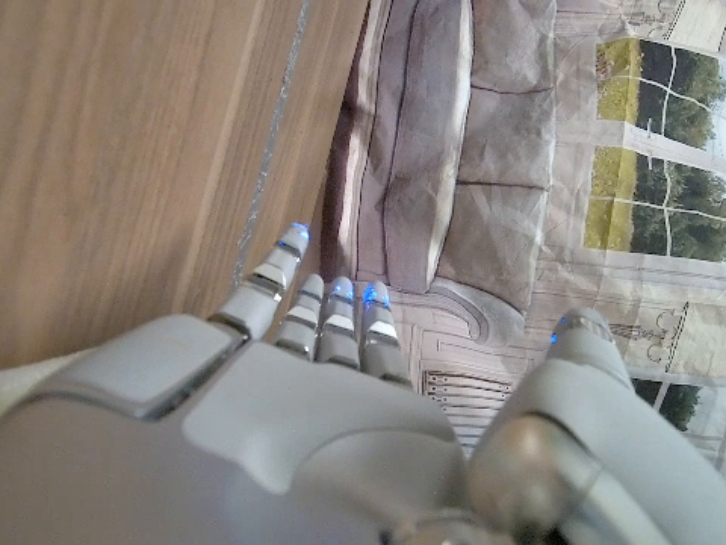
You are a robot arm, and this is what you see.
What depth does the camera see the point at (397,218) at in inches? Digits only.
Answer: 23.0
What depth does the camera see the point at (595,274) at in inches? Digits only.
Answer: 20.5
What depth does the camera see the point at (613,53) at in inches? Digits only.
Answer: 21.9
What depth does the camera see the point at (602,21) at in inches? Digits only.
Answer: 23.2
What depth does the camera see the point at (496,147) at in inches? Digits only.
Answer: 22.3
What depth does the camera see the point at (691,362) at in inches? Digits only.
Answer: 20.3
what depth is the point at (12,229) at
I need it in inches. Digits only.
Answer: 4.2
